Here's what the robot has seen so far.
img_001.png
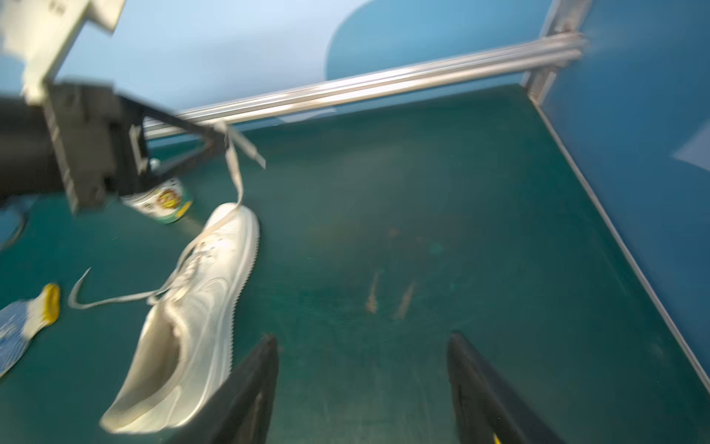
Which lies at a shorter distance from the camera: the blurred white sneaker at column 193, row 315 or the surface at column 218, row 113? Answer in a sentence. I'd say the blurred white sneaker at column 193, row 315.
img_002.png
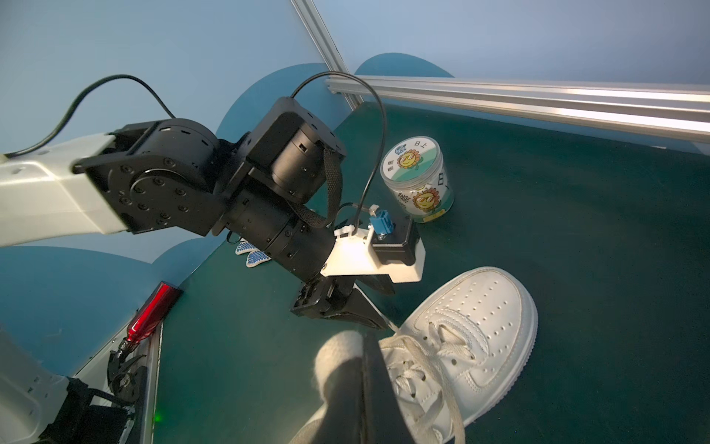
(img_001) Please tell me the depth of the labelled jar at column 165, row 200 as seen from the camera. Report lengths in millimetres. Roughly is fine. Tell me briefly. Around 446 mm.
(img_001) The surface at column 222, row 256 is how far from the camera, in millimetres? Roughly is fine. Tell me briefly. Estimated at 350 mm.
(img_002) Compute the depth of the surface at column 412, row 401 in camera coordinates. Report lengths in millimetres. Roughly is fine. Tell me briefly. About 177 mm from the camera.
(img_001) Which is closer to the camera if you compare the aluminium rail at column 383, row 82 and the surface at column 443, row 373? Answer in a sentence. That would be the surface at column 443, row 373.
